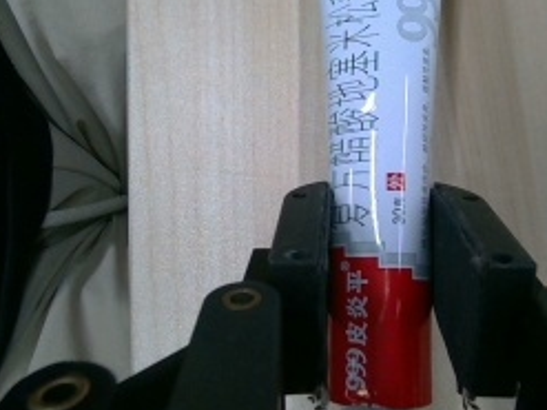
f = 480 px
Measure the straight-line distance from the surface at 477,96 to the surface at 525,349.
A) 5.5 centimetres B) 3.8 centimetres C) 7.8 centimetres D) 11.1 centimetres

C

depth of the surface at 525,349
A) 2.3 centimetres B) 10.7 centimetres C) 3.8 centimetres D) 6.4 centimetres

D

What's the spatial distance between the surface at 74,260 and the surface at 16,45?
A) 5.2 centimetres B) 21.8 centimetres C) 10.7 centimetres D) 2.6 centimetres

C

Where along the depth axis is the surface at 477,96, counting from the camera?
A) 4.9 centimetres B) 7.7 centimetres C) 12.2 centimetres

C

Report the depth value at the surface at 74,260.
A) 25.1 centimetres B) 16.2 centimetres

A

From the camera, how far is the surface at 419,140?
A) 5.5 centimetres B) 3.8 centimetres C) 8.1 centimetres D) 2.6 centimetres

C

Which has more distance from the camera: the surface at 16,45 or the surface at 238,80?
A) the surface at 238,80 B) the surface at 16,45

B

